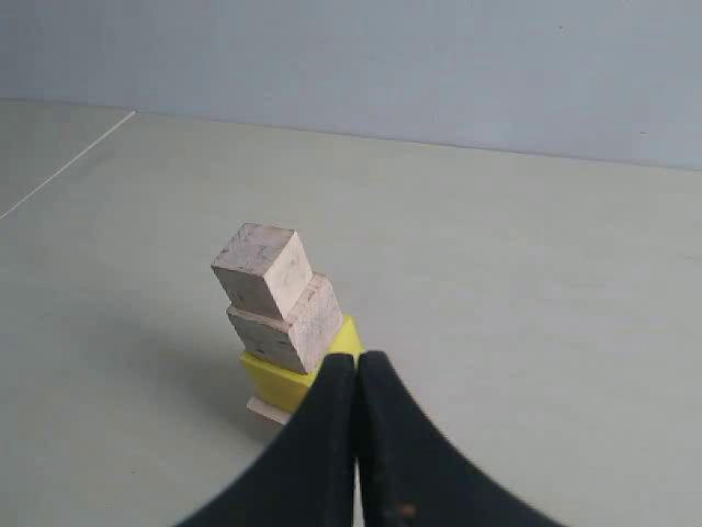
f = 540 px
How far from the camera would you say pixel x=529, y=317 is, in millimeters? Approx. 516 mm
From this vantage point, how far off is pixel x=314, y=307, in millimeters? Approx. 345 mm
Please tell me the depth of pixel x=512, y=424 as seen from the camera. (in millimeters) Approx. 446 mm
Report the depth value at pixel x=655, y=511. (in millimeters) Approx. 380 mm
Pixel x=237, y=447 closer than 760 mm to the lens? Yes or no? Yes
